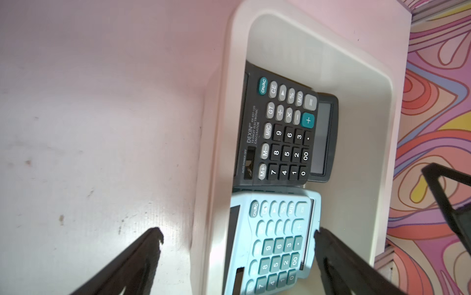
Is the light blue calculator at (275, 245) further left than the gripper is?
A. Yes B. No
Answer:
B
How far forward of the tool tip is the light blue calculator at (275, 245), along the tool axis?
A. 14cm B. 7cm
Answer:
B
Vertical misalignment, gripper frame, to the light blue calculator at (275, 245): how much and which way?
A. 10cm down B. 10cm up
Answer:
A
